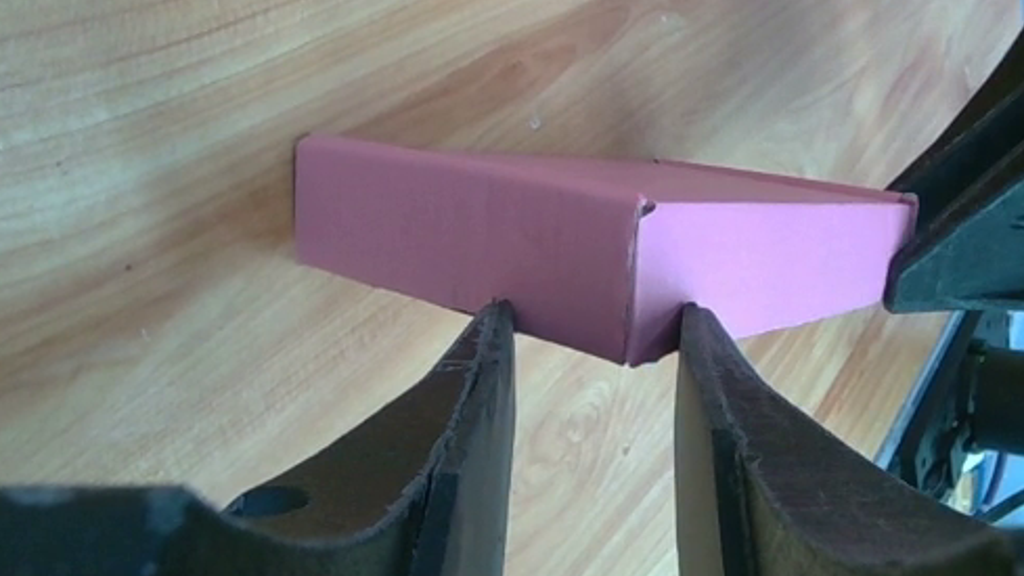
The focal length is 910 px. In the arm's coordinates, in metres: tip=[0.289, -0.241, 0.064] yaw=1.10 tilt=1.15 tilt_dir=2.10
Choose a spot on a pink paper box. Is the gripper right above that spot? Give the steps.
Pink paper box: at (606, 241)
Spot straight below the gripper: (353, 294)
Offset right in the image ≈ -0.010 m (measured in the arm's xy plane; from this camera angle, the point appears right of the landing spot)
Offset up in the image ≈ 0.014 m
Image right, in the arm's axes = (cos(yaw), sin(yaw)) = (cos(1.10), sin(1.10)) = (0.454, 0.891)
Image up, in the arm's axes = (-sin(yaw), cos(yaw)) = (-0.891, 0.454)
Move = offset right × image right + offset up × image up = -0.010 × (0.454, 0.891) + 0.014 × (-0.891, 0.454) = (-0.017, -0.003) m
Target = tip + move = (0.289, -0.241) + (-0.017, -0.003) = (0.272, -0.244) m
Distance to move = √((-0.017)² + (-0.003)²) = 0.017 m
Lined up (within 0.02 m)? 0.017 < 0.02, so yes
